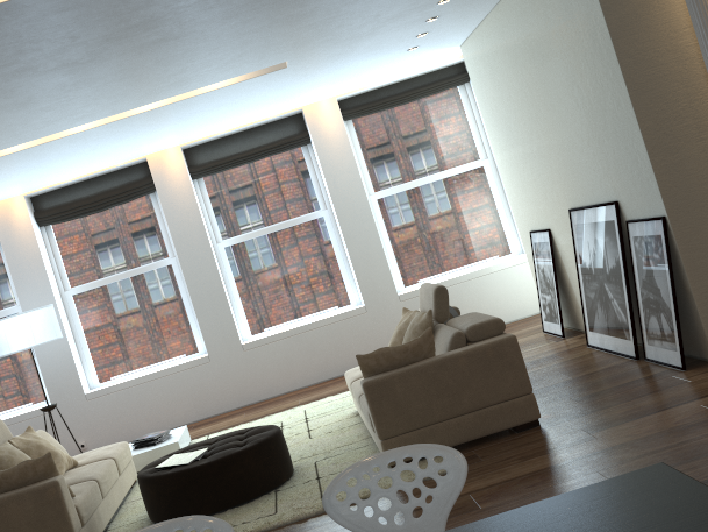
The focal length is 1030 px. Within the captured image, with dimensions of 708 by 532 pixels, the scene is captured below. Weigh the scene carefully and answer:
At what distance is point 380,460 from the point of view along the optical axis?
305cm

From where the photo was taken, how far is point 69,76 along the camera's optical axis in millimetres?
6509

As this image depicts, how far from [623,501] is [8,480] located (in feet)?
16.0

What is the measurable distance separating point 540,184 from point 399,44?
1795mm

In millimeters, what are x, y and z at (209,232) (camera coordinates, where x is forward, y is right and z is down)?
(11815, -1664, -389)

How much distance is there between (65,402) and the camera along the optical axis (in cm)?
1138

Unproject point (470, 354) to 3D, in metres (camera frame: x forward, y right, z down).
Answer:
(6.43, 0.71, 0.54)

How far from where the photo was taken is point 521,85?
9003mm

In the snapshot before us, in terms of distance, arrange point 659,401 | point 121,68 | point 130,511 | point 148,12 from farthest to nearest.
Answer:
point 130,511
point 121,68
point 659,401
point 148,12

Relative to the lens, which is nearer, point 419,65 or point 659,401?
point 659,401

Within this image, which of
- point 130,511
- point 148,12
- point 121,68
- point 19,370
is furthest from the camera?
point 19,370

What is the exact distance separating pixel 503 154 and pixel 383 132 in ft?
6.78

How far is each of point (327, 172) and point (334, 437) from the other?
4262 millimetres

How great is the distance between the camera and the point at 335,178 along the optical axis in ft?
38.0

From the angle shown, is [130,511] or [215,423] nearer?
[130,511]

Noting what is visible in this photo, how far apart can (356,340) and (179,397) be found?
208cm

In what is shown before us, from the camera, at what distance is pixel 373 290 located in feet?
38.2

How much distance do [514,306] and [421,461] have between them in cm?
558

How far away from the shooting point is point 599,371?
759cm

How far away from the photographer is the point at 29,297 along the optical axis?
37.2 ft

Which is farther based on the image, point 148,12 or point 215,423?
point 215,423

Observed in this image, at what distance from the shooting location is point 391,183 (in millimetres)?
12016

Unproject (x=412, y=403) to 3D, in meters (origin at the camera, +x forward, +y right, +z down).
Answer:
(6.41, 0.35, 0.84)
